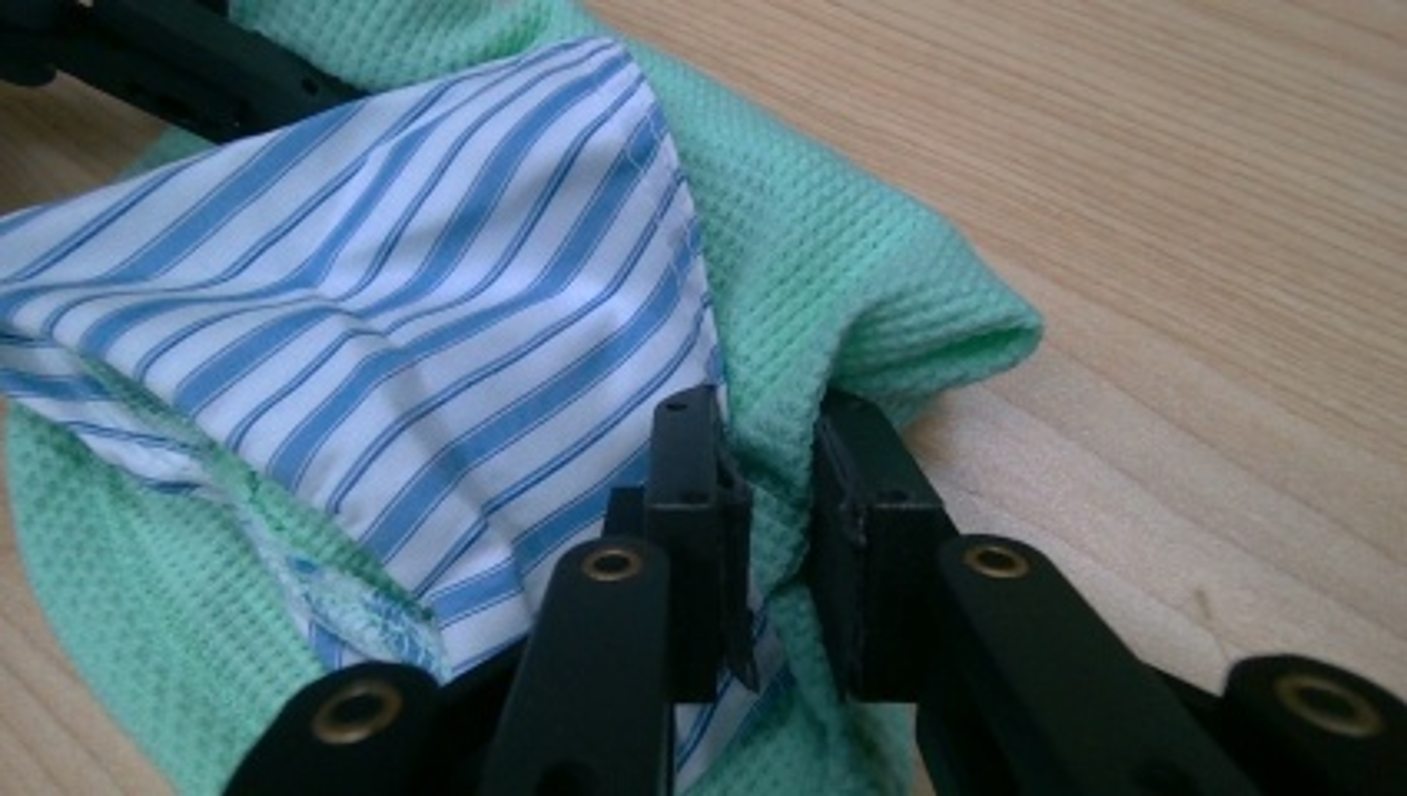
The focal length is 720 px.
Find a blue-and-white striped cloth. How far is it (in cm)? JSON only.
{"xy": [383, 300], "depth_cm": 8.8}
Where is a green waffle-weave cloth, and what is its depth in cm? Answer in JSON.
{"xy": [861, 306], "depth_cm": 8.8}
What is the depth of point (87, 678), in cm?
10.7
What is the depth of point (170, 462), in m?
0.089
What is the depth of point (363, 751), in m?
0.050
